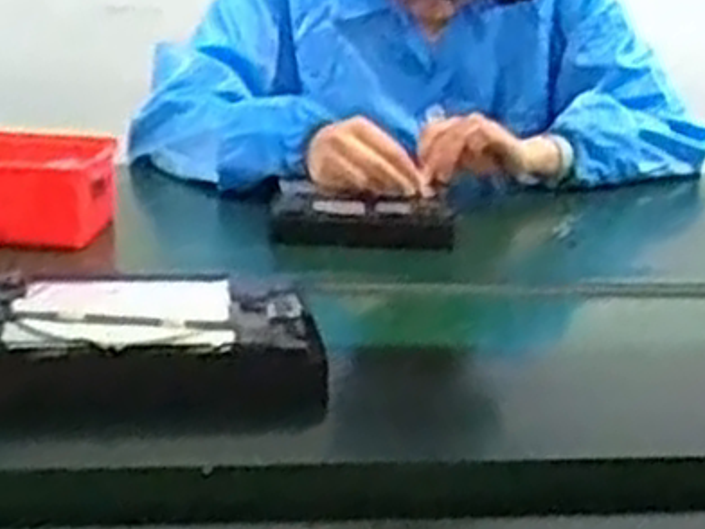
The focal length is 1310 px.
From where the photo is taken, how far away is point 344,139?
44.35 inches

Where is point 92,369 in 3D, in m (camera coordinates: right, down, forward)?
(-0.150, 0.062, 0.779)

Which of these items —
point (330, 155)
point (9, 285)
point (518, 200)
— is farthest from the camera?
point (518, 200)

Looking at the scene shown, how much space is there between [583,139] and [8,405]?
0.67 m

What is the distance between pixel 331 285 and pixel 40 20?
3.794 feet

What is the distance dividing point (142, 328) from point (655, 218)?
2.146ft

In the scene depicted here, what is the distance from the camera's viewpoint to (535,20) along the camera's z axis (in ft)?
4.33

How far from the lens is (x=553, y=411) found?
1.20 m

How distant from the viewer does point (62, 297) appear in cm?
88.7

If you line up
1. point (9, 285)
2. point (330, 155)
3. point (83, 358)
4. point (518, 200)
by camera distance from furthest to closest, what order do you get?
point (518, 200) → point (330, 155) → point (9, 285) → point (83, 358)

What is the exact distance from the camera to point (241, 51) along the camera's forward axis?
1327 mm

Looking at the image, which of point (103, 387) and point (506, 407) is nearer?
point (103, 387)

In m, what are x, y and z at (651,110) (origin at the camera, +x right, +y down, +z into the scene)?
(0.303, -0.156, 1.311)

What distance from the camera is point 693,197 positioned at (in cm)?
131.3

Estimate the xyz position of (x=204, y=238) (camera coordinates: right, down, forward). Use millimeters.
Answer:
(-138, -24, 1257)

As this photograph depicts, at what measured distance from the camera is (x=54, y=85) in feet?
7.11

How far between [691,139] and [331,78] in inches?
14.52

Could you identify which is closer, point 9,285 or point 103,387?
point 103,387

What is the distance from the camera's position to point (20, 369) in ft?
2.55

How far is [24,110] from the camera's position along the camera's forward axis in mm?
2193

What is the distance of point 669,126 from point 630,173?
76 mm

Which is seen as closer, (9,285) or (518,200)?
(9,285)

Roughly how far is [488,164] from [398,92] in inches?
7.34
